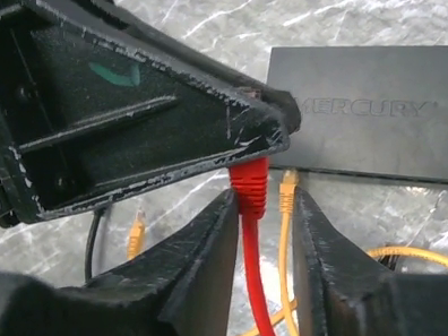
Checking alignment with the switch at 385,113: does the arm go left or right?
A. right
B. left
A
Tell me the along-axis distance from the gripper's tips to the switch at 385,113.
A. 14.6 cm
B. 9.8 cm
A
